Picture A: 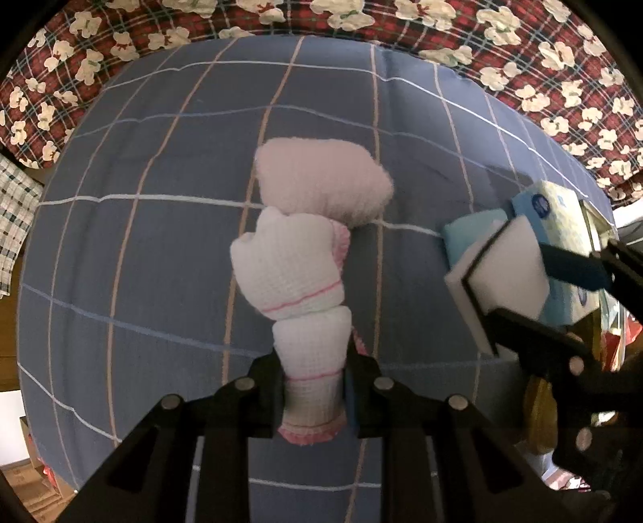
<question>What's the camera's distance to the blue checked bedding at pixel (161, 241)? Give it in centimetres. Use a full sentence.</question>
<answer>The camera sees the blue checked bedding at pixel (161, 241) at a depth of 13.9 cm.</answer>
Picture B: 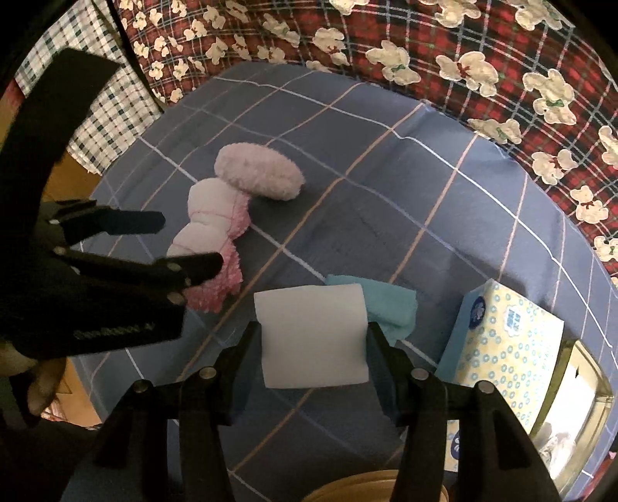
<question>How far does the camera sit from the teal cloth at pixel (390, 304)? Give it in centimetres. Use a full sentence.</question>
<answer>Along the camera's viewing axis, the teal cloth at pixel (390, 304) is 15.6 cm out.</answer>
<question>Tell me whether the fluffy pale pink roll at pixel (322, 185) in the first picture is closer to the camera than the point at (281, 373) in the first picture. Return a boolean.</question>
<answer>false</answer>
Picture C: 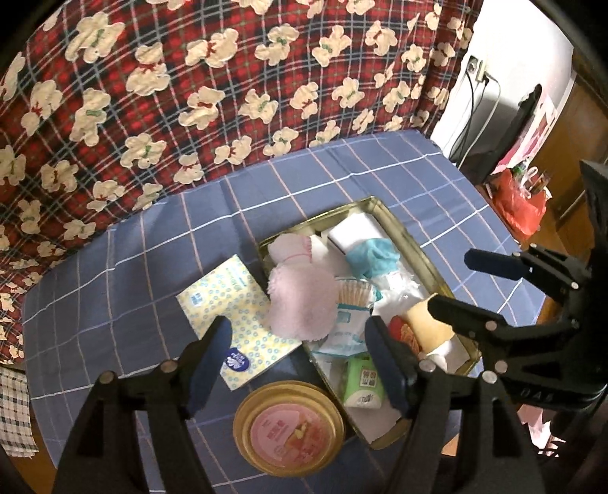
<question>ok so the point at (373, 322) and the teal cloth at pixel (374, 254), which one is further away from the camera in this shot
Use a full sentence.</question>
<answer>Comparing the teal cloth at pixel (374, 254) and the point at (373, 322), the more distant object is the teal cloth at pixel (374, 254).</answer>
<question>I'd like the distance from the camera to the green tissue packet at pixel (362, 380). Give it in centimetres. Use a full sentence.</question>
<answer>The green tissue packet at pixel (362, 380) has a depth from the camera of 22.1 cm.</answer>
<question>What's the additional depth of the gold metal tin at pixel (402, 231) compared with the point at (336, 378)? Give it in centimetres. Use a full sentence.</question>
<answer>Subtracting the depth of the point at (336, 378) from that of the gold metal tin at pixel (402, 231) gives 6.5 cm.</answer>
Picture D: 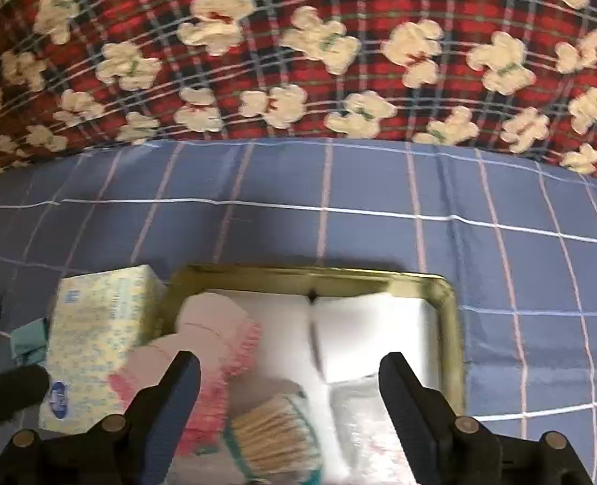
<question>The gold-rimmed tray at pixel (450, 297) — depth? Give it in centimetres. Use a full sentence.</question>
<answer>Judging by eye, the gold-rimmed tray at pixel (450, 297) is 20.3 cm from the camera.</answer>
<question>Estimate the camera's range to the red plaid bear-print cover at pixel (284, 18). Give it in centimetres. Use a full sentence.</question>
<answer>The distance between the lens and the red plaid bear-print cover at pixel (284, 18) is 25.0 cm.</answer>
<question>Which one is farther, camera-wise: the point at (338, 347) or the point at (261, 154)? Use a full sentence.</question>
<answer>Between the point at (338, 347) and the point at (261, 154), the object deeper in the scene is the point at (261, 154).</answer>
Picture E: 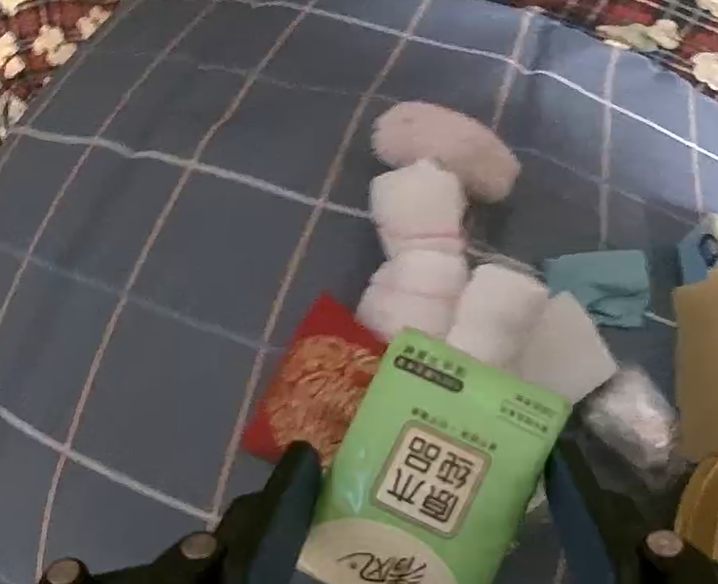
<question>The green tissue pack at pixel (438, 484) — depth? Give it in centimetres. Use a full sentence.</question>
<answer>From where the picture was taken, the green tissue pack at pixel (438, 484) is about 10.2 cm away.</answer>
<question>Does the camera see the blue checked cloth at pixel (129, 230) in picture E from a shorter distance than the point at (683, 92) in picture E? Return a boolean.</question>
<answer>true</answer>
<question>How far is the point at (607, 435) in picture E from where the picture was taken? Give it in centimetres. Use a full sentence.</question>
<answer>In camera coordinates, the point at (607, 435) in picture E has a depth of 22.2 cm.</answer>
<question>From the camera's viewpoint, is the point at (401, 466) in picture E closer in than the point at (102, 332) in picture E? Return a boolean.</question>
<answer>true</answer>
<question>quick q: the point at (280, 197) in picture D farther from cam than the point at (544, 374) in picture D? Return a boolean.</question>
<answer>true</answer>
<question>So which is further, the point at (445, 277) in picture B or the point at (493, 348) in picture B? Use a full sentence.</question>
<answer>Comparing the point at (493, 348) in picture B and the point at (445, 277) in picture B, the more distant object is the point at (445, 277) in picture B.</answer>
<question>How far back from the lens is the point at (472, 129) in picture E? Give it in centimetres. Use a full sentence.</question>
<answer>From the lens, the point at (472, 129) in picture E is about 23.6 cm away.</answer>
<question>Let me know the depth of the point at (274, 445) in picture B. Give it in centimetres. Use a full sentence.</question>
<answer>Seen from the camera, the point at (274, 445) in picture B lies at a depth of 14.6 cm.</answer>
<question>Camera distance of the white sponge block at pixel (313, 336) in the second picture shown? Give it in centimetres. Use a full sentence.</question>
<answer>In camera coordinates, the white sponge block at pixel (313, 336) in the second picture shown has a depth of 11.2 cm.</answer>
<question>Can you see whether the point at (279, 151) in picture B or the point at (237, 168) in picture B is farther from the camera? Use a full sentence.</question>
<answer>For the point at (279, 151) in picture B versus the point at (237, 168) in picture B, the deeper object is the point at (279, 151) in picture B.</answer>
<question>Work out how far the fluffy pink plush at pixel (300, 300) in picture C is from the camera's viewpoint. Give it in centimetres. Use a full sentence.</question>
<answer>The fluffy pink plush at pixel (300, 300) in picture C appears at a camera distance of 20.9 cm.</answer>
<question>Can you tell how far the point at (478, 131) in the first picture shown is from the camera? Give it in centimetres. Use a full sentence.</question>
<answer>The depth at the point at (478, 131) in the first picture shown is 19.7 cm.</answer>
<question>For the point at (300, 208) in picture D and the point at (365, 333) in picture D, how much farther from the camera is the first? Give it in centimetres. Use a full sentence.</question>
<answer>How much farther the point at (300, 208) in picture D is than the point at (365, 333) in picture D from the camera: 8.5 cm.</answer>
